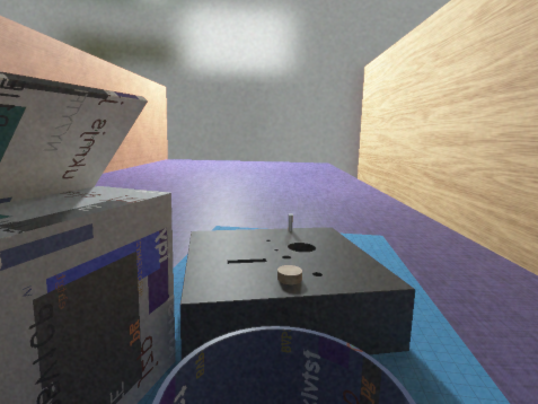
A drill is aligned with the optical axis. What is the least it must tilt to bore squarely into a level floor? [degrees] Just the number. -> 78
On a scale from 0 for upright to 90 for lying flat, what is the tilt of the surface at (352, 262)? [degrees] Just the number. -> 90
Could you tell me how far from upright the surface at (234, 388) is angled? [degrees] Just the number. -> 1
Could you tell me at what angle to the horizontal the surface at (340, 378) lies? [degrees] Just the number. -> 89
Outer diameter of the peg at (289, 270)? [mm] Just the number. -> 20
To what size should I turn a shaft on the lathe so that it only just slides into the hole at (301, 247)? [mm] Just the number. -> 29
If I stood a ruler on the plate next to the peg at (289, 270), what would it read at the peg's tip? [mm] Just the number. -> 8
